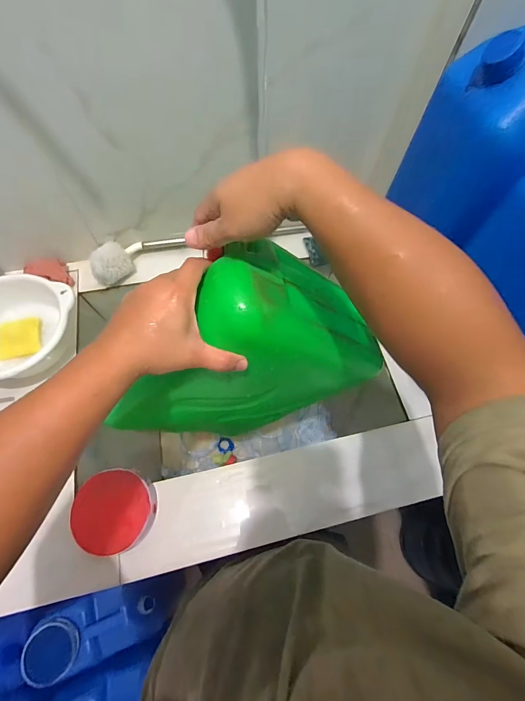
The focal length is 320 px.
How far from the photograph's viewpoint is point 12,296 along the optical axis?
2.019 feet

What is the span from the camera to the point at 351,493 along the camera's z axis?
535mm

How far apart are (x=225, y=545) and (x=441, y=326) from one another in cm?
49.7

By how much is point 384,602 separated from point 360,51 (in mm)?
691

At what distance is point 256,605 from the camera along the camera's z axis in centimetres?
34.6

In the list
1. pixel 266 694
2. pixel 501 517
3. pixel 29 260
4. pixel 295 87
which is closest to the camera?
pixel 501 517

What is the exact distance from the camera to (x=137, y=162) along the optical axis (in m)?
0.560

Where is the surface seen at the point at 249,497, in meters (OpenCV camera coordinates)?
(-0.023, 0.259, 0.559)

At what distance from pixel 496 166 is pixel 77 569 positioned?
849mm

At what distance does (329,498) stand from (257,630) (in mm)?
259

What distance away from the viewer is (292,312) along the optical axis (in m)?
0.355

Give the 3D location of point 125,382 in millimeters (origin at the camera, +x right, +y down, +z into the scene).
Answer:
(-125, 29, 289)

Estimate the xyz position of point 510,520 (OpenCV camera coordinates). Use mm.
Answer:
(140, 96, 180)

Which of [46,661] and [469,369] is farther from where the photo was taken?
[46,661]

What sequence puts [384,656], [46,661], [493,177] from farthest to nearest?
[46,661] → [493,177] → [384,656]

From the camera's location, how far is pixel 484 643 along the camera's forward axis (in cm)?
16.4

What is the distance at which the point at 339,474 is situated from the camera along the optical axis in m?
0.549

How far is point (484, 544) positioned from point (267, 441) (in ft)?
2.537

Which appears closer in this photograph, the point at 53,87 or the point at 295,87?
the point at 53,87

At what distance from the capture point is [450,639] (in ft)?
0.591

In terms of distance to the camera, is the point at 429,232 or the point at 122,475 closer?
the point at 429,232

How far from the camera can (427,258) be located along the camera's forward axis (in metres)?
0.233

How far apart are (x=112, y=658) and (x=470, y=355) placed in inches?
45.18
